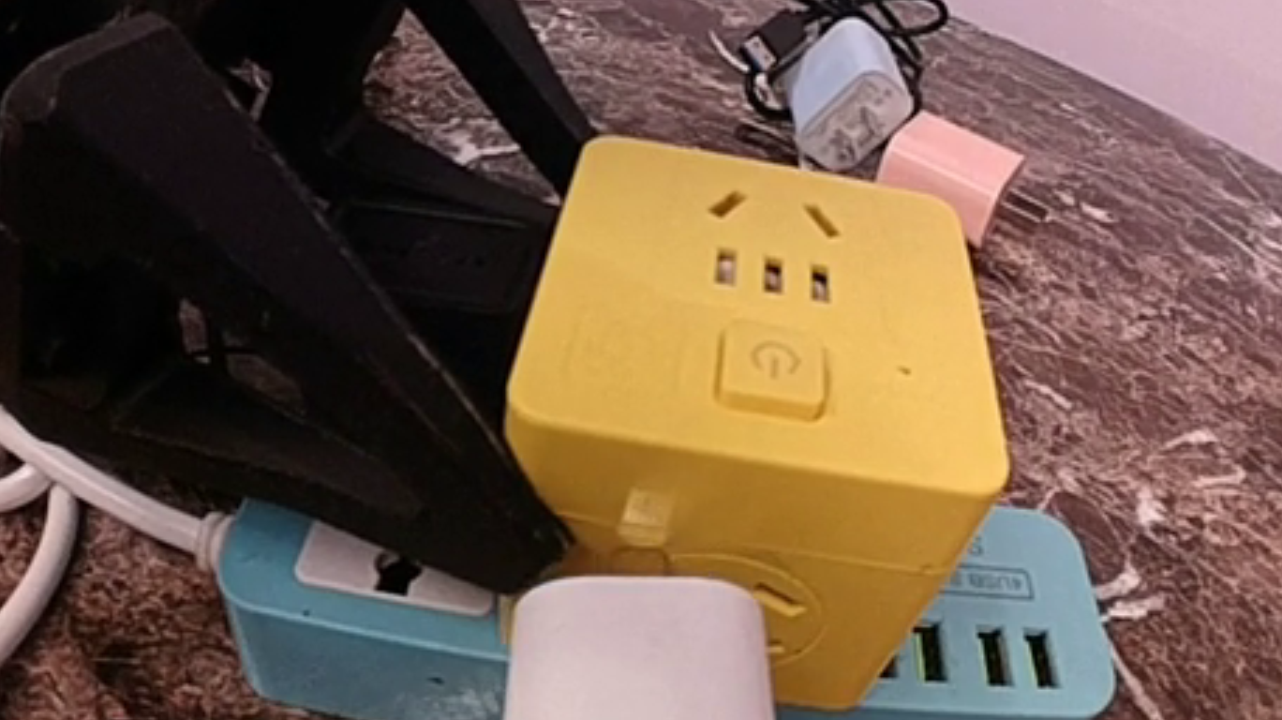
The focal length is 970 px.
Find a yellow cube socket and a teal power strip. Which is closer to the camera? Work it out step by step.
Yellow cube socket: at (754, 400), depth ~ 10.6 cm
Teal power strip: at (996, 682), depth ~ 14.7 cm
Compare the depths: 10.6 < 14.7
Closer to the camera: yellow cube socket
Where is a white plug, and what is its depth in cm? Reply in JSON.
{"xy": [847, 91], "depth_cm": 32.2}
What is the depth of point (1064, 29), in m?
0.52
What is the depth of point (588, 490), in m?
0.11
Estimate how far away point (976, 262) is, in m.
0.31
